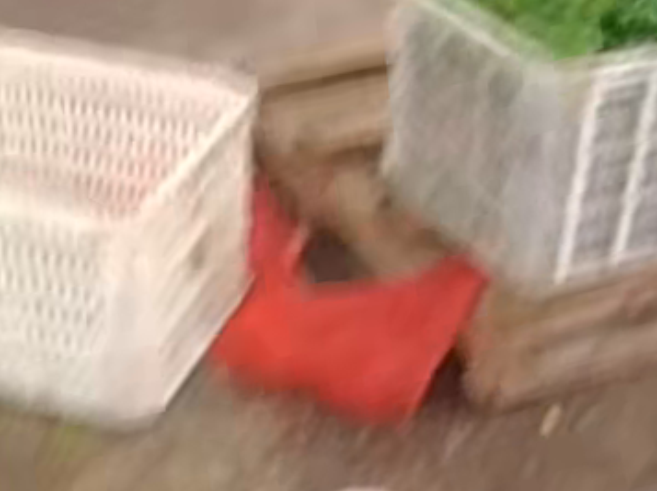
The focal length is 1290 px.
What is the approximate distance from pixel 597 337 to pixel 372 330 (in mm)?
262

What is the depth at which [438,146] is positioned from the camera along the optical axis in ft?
4.942

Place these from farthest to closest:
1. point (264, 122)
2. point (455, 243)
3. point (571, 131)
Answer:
point (264, 122) → point (455, 243) → point (571, 131)

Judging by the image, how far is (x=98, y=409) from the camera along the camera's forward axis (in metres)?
1.416

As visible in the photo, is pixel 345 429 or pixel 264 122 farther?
pixel 264 122

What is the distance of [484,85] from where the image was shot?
1416 mm

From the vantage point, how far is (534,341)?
1453mm

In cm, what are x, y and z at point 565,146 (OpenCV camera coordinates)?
(25.4, -10.6, 138.5)

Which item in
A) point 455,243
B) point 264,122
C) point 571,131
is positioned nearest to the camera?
point 571,131

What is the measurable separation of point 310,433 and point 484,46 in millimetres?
474

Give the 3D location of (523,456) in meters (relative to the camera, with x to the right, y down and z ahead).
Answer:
(0.221, 0.239, 1.453)

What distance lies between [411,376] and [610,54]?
42.2 cm

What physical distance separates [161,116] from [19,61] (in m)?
0.196

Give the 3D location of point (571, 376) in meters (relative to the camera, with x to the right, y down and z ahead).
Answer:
(0.278, 0.150, 1.473)

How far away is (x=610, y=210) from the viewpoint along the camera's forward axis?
56.82 inches

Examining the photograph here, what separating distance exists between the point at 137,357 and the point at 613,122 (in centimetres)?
57.7

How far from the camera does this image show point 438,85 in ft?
4.843

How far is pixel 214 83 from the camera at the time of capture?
1610 mm

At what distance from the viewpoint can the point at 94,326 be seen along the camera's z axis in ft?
4.571

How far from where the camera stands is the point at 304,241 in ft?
5.434

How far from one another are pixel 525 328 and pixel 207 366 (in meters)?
0.367

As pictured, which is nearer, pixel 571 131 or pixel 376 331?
pixel 571 131

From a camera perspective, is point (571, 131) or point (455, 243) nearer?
point (571, 131)
